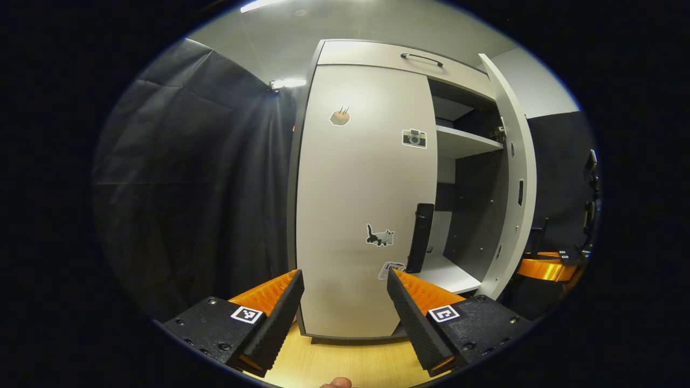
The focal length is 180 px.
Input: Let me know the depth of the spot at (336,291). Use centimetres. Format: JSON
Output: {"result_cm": 29.8}
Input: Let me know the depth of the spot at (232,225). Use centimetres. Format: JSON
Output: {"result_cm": 53.5}
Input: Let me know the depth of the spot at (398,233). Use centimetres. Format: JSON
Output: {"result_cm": 28.4}
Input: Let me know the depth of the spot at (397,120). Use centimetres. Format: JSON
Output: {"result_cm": 26.9}
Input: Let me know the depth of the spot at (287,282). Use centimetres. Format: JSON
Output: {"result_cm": 11.6}
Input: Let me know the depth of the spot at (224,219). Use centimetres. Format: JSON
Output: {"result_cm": 50.9}
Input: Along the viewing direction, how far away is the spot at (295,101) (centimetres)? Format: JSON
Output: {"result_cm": 63.4}
